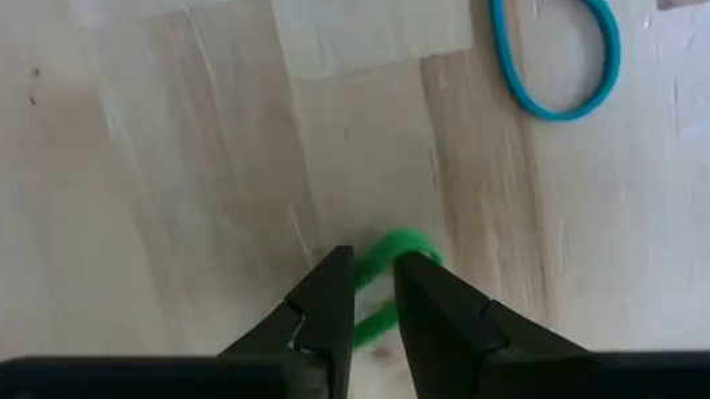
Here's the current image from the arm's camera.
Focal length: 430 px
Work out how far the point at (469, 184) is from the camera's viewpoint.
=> About 10.7 centimetres.
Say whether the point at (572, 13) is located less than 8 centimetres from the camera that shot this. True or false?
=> False.
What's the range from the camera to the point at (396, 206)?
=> About 10.7 centimetres.
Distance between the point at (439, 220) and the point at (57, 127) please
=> About 9.3 centimetres.
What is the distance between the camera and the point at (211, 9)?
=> About 9.4 centimetres.
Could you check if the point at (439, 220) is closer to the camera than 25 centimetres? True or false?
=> True.
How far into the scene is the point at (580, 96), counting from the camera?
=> About 10.4 centimetres.
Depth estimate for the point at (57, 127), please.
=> About 9.7 centimetres.
